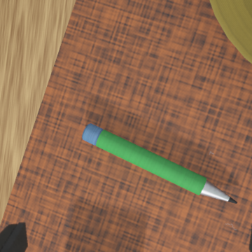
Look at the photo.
The marker seen at <152, 162> and the spot at pixel <235, 115> are 6.7 cm apart.
From the lens, the marker seen at <152, 162> is about 21.0 cm away.
In camera coordinates, the spot at pixel <147, 151> has a depth of 21.4 cm.
Relative to the camera, the spot at pixel <26, 93> sits at a depth of 23.7 cm.
Relative to the camera, the spot at pixel <235, 115> sits at a depth of 21.4 cm.
